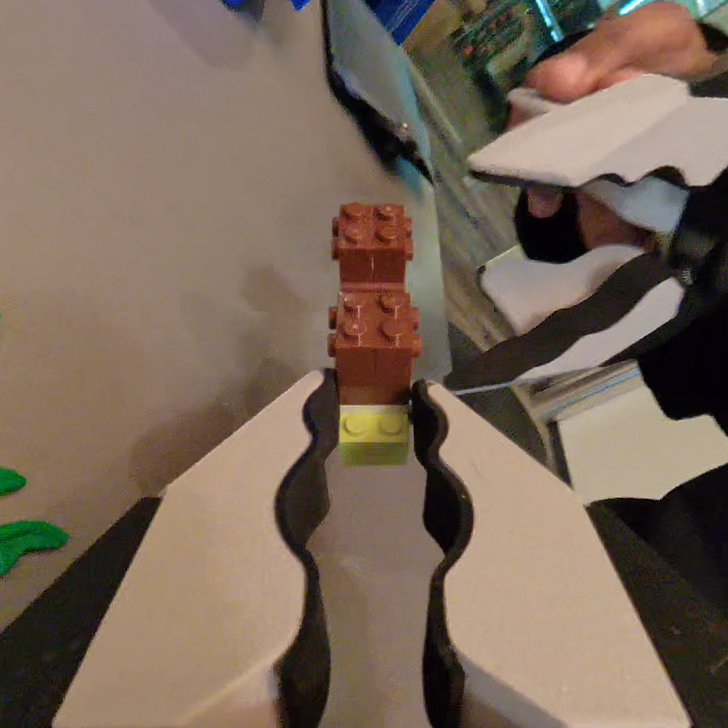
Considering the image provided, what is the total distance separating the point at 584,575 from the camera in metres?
0.078

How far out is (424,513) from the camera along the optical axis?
0.117 meters

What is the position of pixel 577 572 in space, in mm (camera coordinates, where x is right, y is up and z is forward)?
(29, -28, 78)

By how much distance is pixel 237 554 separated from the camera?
83 millimetres

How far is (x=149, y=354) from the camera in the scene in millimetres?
174

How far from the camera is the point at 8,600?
0.372 ft

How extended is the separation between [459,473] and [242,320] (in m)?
0.134

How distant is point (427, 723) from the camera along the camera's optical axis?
194 millimetres

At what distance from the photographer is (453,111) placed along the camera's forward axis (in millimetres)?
4726

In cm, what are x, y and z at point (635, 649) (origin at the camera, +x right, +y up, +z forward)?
(3.2, -3.4, 6.7)

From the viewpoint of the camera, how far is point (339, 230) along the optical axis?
150 mm

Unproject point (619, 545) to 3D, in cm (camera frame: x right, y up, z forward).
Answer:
(3.6, -2.6, 8.3)

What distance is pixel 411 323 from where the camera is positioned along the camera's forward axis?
0.134 metres

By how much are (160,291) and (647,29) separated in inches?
7.05
